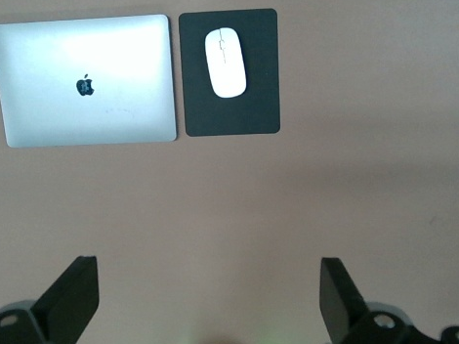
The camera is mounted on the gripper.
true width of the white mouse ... 5.6 cm.
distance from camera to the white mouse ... 61.5 cm.
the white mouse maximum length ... 11.3 cm.
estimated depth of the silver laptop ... 64.2 cm.
